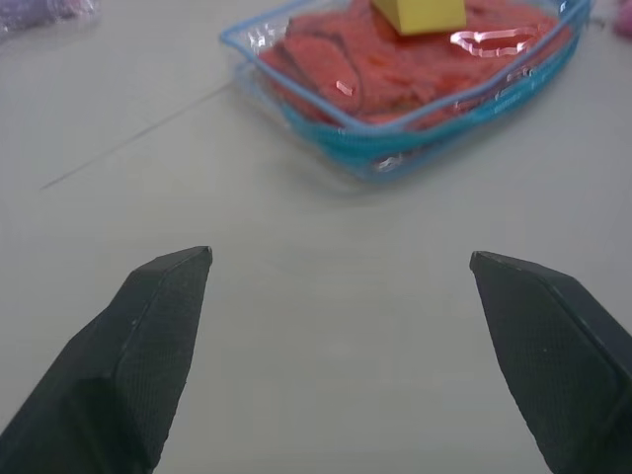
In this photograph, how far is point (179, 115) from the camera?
0.33 m

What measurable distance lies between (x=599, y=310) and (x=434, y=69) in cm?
22.3

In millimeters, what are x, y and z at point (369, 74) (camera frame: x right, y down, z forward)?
(35, -106, 249)

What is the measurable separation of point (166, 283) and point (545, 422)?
75 millimetres

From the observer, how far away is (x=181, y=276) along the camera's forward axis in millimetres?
81

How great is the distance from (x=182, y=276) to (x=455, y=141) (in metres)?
0.21

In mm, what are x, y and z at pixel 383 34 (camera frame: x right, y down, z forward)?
(48, -144, 270)

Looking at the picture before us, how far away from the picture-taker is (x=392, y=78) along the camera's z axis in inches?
9.69

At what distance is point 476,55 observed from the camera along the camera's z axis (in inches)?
10.15

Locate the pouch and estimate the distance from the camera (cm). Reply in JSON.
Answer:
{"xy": [415, 149], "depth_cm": 22.9}

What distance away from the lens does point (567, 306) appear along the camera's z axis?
0.07 metres

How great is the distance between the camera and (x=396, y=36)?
0.887ft

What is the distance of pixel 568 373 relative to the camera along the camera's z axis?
6.5cm

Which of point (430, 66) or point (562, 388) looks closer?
point (562, 388)

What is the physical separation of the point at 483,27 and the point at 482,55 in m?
0.03

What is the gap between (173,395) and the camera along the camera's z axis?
0.07 metres

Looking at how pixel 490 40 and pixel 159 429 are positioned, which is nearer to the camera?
pixel 159 429

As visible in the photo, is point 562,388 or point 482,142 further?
point 482,142
